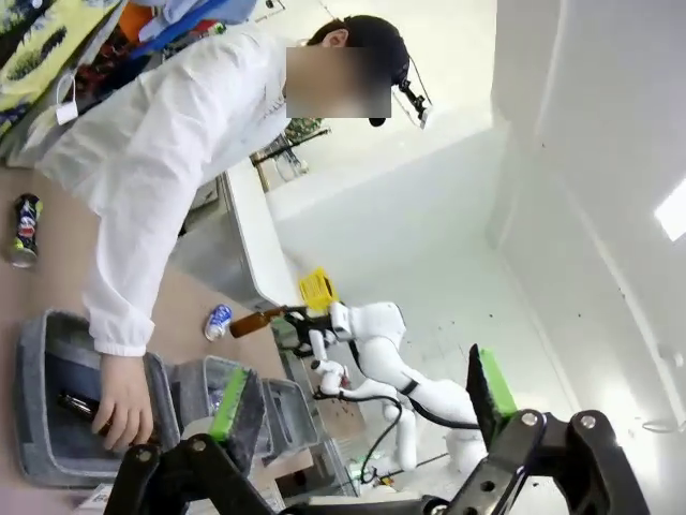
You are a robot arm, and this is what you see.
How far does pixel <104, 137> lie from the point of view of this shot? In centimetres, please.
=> Close to 65.0 cm.
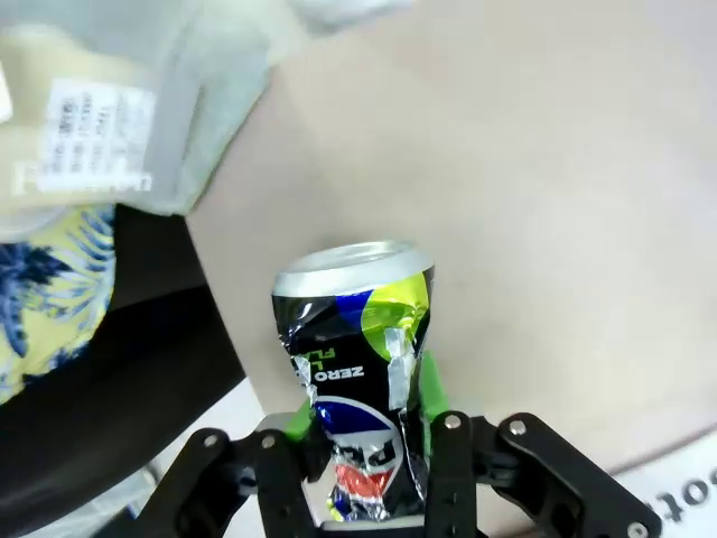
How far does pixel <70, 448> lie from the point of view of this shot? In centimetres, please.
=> Close to 20.8 cm.
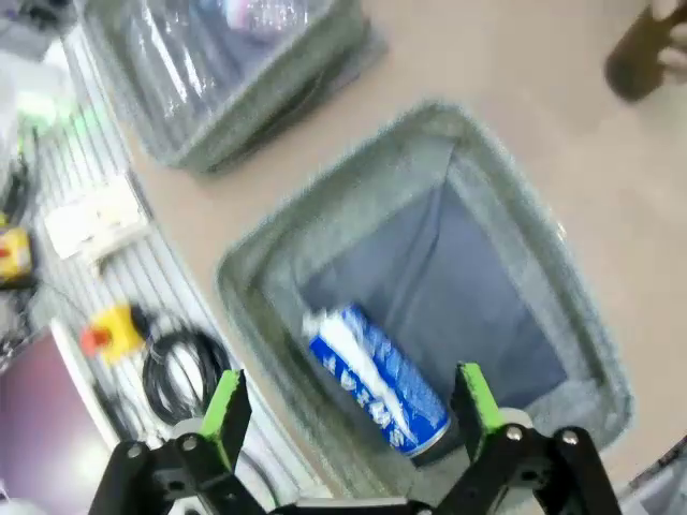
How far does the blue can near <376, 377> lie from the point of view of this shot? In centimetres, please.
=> Close to 28.3 cm.
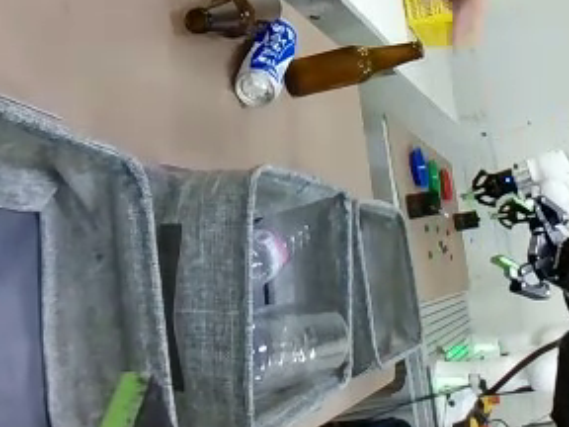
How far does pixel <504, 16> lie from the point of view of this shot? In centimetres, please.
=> Close to 353.7 cm.
